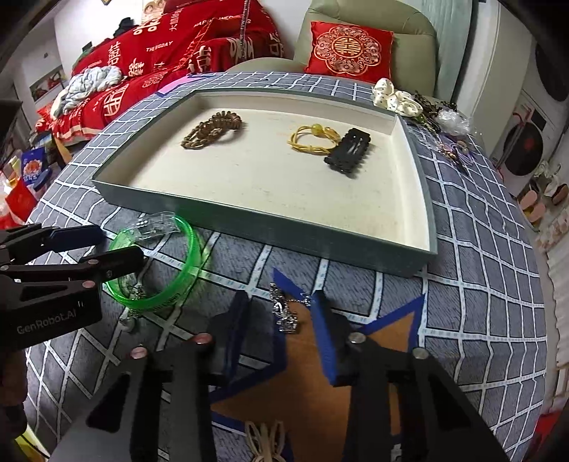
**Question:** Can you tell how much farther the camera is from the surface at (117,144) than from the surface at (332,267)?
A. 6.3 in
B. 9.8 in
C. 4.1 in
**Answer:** C

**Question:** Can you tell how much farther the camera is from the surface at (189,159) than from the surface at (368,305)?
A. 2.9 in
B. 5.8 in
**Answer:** A

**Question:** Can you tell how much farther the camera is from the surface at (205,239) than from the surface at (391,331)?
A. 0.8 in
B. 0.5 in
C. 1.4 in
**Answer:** C

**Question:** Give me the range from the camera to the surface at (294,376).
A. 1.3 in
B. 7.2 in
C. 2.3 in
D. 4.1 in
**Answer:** D

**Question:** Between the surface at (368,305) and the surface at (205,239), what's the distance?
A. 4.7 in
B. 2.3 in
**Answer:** A

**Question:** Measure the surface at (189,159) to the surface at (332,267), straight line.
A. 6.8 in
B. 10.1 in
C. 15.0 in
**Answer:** A

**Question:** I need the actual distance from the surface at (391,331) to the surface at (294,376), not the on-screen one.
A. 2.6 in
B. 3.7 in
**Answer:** A

